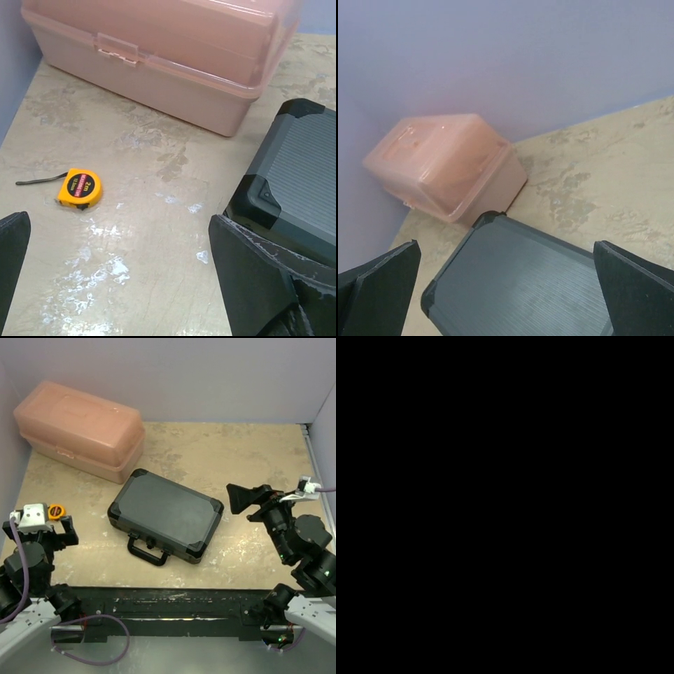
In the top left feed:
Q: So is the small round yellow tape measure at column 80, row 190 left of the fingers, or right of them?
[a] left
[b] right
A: a
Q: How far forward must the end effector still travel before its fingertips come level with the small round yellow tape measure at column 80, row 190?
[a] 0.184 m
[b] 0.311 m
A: a
